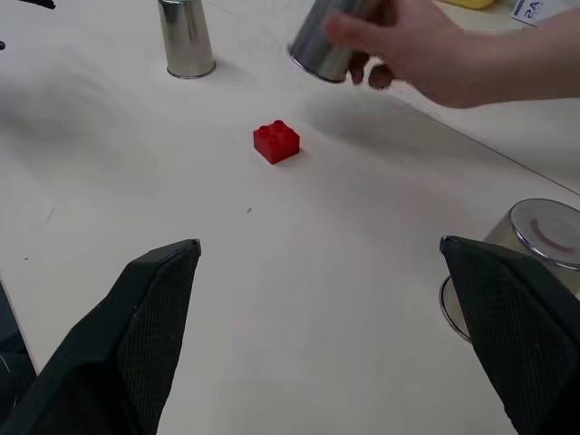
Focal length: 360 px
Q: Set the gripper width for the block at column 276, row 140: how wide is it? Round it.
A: approximately 4 centimetres
